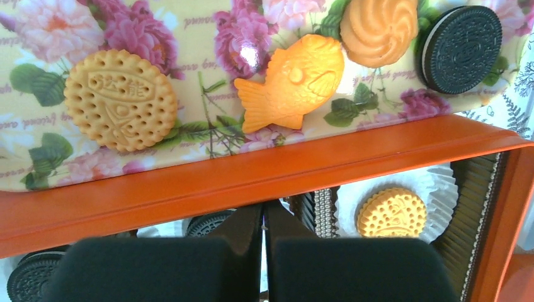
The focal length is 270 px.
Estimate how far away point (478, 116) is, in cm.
18.6
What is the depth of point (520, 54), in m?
0.16
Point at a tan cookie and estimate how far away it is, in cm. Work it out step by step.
Position in the image: (121, 102)
Edge pixels: (91, 139), (149, 62)
Size in the image = √((149 − 91)² + (139 − 62)²) = 96 px
Physical size ≈ 4.7 cm
Depth = focal length × physical size ÷ size in the image = 270 × 4.7 ÷ 96 = 13.2 cm
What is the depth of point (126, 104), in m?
0.13
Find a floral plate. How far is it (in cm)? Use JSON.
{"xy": [210, 40], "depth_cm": 13.2}
